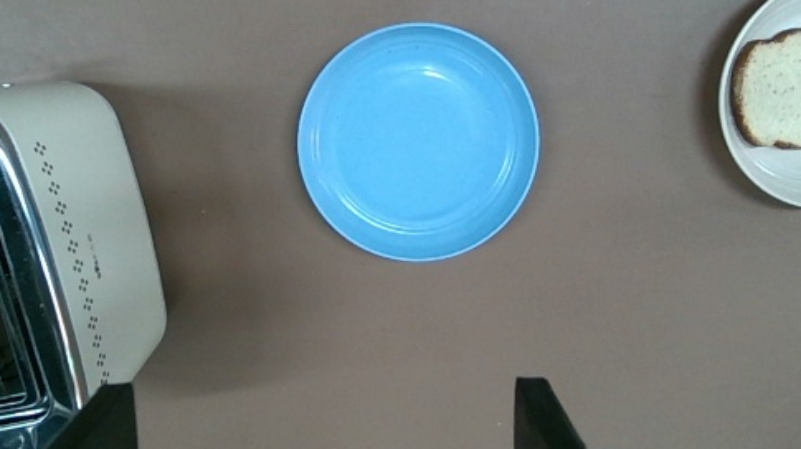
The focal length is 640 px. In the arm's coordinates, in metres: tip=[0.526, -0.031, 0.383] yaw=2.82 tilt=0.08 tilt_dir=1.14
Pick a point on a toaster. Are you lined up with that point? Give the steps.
Toaster: at (4, 182)
Going straight down, the gripper lands at: (362, 150)
Gap right in the image ≈ -0.204 m
Gap up in the image ≈ 0.014 m (measured in the arm's xy plane; from this camera angle, the point appears below the landing spot)
Image right, in the arm's axes = (cos(yaw), sin(yaw)) = (cos(2.82), sin(2.82)) = (-0.949, 0.316)
Image up, in the arm's axes = (-sin(yaw), cos(yaw)) = (-0.316, -0.949)
Move = gap right * image right + gap up * image up = -0.204 * (-0.949, 0.316) + 0.014 * (-0.316, -0.949) = (0.189, -0.078) m
New position = tip + move = (0.526, -0.031) + (0.189, -0.078) = (0.715, -0.109) m
Length of the move = sqrt(0.189^2 + (-0.078)^2) = 0.204 m
Lined up (within 0.02 m)? 0.204 >= 0.02, so no
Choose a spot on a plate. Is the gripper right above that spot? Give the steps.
Plate: at (418, 124)
Going straight down, the gripper lands at: (362, 150)
Gap right in the image ≈ 0.048 m
Gap up in the image ≈ 0.020 m
Image right, in the arm's axes = (cos(yaw), sin(yaw)) = (cos(2.82), sin(2.82)) = (-0.949, 0.316)
Image up, in the arm's axes = (-sin(yaw), cos(yaw)) = (-0.316, -0.949)
Move = gap right * image right + gap up * image up = 0.048 * (-0.949, 0.316) + 0.020 * (-0.316, -0.949) = (-0.052, -0.004) m
New position = tip + move = (0.526, -0.031) + (-0.052, -0.004) = (0.474, -0.035) m
Length of the move = sqrt((-0.052)^2 + (-0.004)^2) = 0.052 m
Lined up (within 0.02 m)? 0.052 >= 0.02, so no
